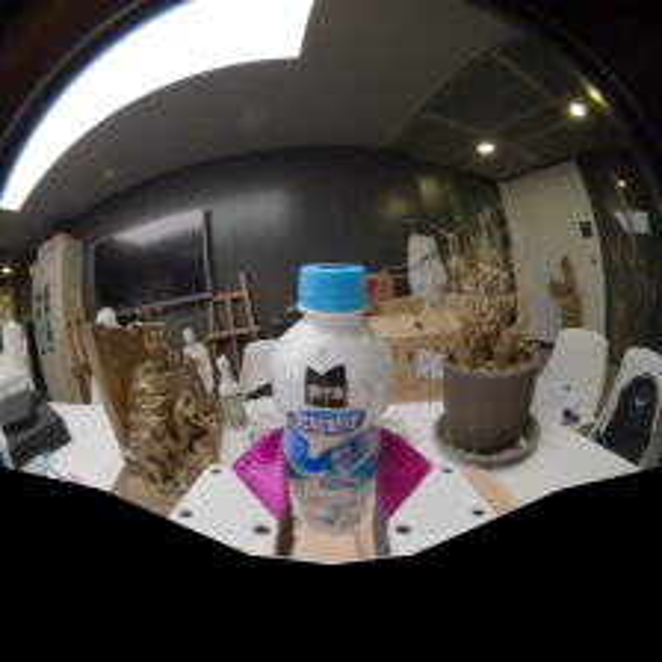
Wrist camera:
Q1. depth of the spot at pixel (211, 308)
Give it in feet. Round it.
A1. 7 feet.

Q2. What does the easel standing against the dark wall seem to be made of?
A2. Wood

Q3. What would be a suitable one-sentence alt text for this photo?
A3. A gripper's magenta pads surround a blue-and-white drink bottle in a room with sculptures and a potted plant.

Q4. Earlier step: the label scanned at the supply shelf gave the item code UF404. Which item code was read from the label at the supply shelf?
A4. The item code read at the supply shelf was UF404.

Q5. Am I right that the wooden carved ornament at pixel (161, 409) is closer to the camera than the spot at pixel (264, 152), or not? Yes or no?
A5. Yes.

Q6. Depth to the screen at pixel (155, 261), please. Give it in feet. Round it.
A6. 6 feet.

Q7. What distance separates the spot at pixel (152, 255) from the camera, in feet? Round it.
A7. 6 feet.

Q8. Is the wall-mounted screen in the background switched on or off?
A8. It appears switched off

